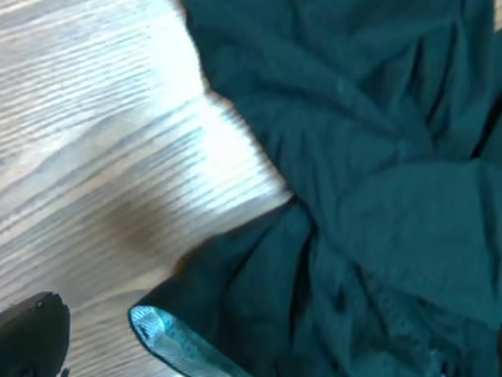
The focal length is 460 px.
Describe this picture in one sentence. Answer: A crumpled piece of dark teal fabric lies on a wood-grain surface, with a black gripper tip showing at the edge.
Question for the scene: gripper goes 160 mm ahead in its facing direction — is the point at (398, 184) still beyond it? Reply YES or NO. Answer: YES
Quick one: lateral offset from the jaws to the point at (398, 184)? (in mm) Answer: It's 84 mm right.
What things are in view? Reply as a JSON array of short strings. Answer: ["dark crumpled cloth", "wood-grain surface", "black gripper tip"]
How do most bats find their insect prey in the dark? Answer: They make high-pitched calls and listen for the echoes.
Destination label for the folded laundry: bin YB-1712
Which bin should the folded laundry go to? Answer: Bin YB-1712
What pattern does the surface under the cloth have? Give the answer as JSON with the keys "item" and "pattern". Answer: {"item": "surface", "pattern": "streaky wood grain"}
